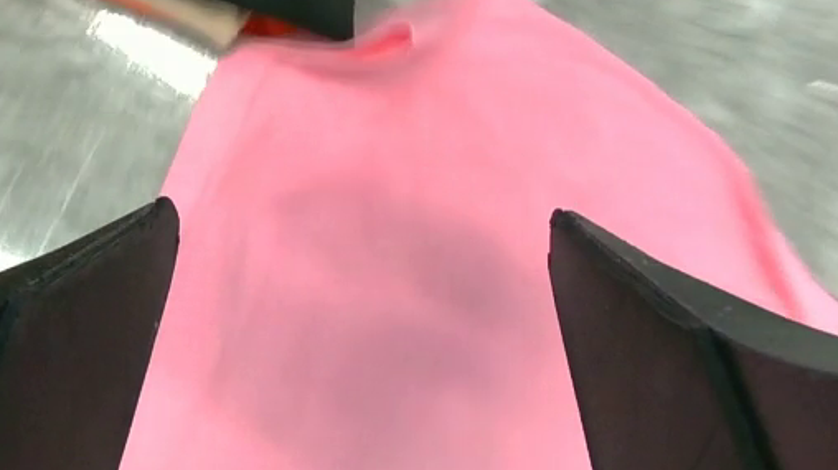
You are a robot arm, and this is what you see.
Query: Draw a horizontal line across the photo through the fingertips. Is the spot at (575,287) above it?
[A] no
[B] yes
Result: A
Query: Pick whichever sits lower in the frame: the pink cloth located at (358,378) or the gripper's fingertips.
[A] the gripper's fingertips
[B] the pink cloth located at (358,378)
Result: B
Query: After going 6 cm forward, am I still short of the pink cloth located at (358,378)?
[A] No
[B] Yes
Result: A
